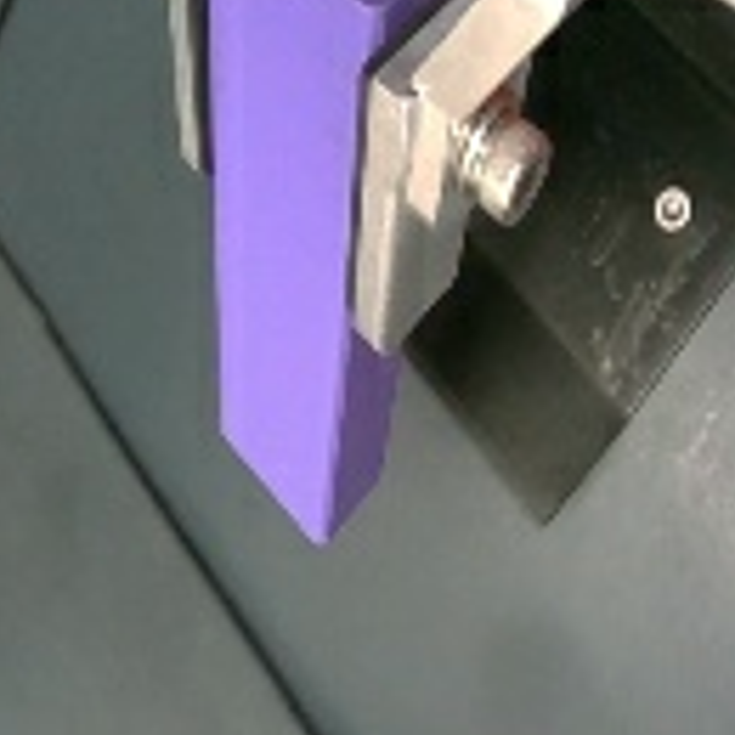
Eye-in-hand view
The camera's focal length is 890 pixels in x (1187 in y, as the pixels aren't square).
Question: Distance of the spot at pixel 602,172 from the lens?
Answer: Roughly 28.5 centimetres.

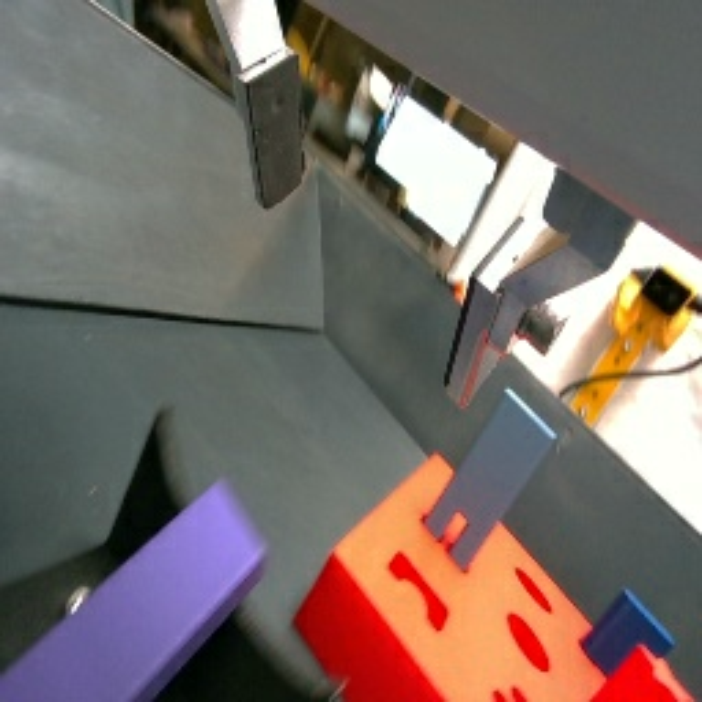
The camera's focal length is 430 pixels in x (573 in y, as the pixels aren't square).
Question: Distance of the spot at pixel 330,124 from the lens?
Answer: Roughly 105.9 centimetres.

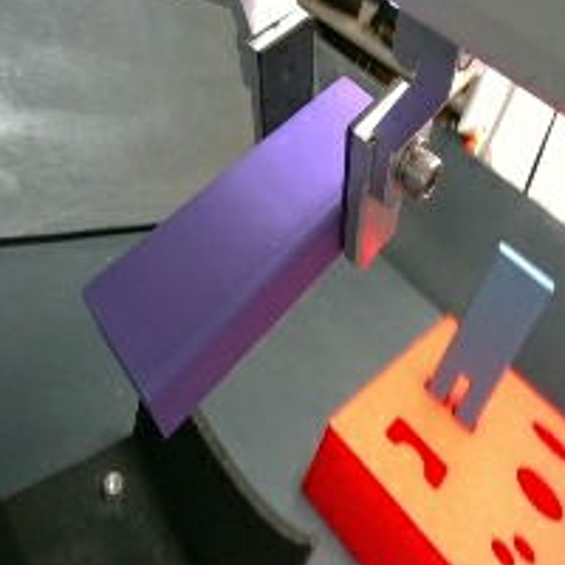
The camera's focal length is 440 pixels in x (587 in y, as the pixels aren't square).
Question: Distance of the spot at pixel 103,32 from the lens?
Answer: Roughly 42.4 centimetres.

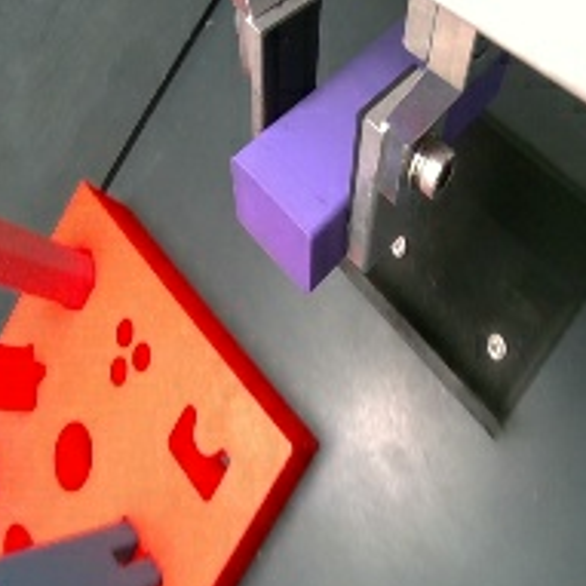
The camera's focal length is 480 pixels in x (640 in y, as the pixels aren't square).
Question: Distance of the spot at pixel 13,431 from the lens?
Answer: Roughly 36.0 centimetres.

